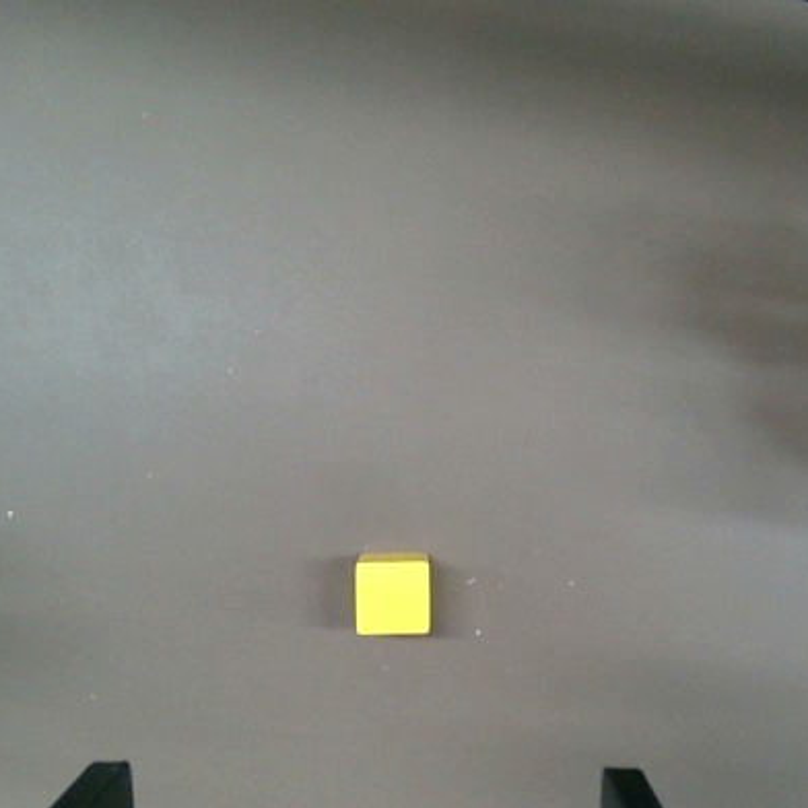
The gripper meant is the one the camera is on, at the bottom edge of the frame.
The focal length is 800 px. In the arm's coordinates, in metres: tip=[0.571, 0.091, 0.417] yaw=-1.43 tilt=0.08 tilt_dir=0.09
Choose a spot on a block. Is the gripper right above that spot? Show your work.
Block: at (392, 594)
Going straight down, the gripper lands at: (404, 567)
Offset right in the image ≈ -0.009 m
Offset up in the image ≈ -0.019 m
Image right, in the arm's axes = (cos(yaw), sin(yaw)) = (cos(-1.43), sin(-1.43)) = (0.140, -0.990)
Image up, in the arm's axes = (-sin(yaw), cos(yaw)) = (0.990, 0.140)
Move = offset right × image right + offset up × image up = -0.009 × (0.140, -0.990) + (-0.019) × (0.990, 0.140) = (-0.020, 0.006) m
Target = tip + move = (0.571, 0.091) + (-0.020, 0.006) = (0.551, 0.097) m
Distance to move = √((-0.020)² + 0.006²) = 0.021 m
Lined up (within 0.02 m)? 0.021 ≥ 0.02, so no
